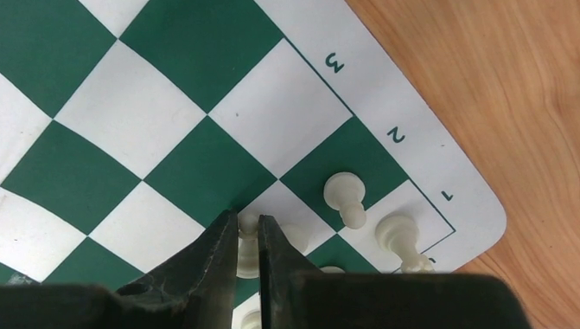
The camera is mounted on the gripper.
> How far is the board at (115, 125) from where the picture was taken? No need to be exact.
13cm
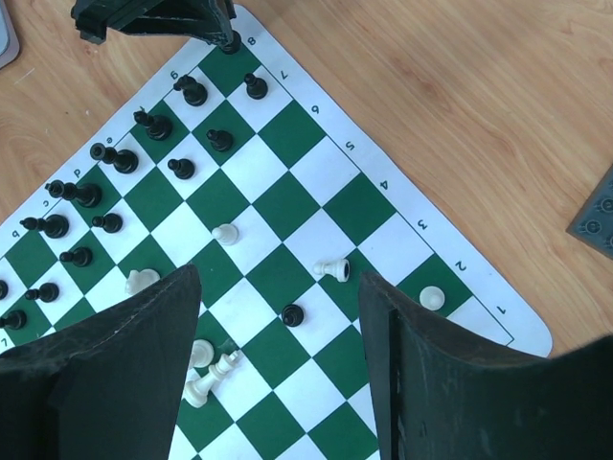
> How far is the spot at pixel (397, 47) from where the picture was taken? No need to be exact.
29cm
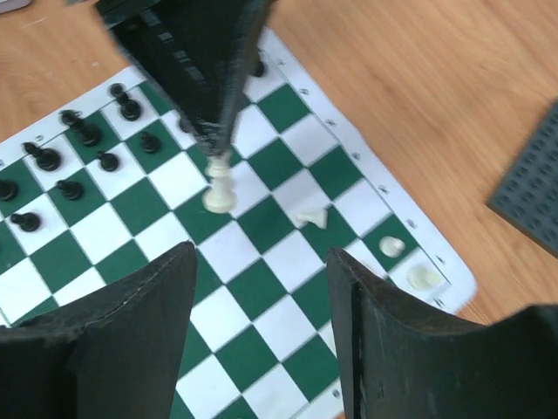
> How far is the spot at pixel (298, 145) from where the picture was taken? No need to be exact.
32cm
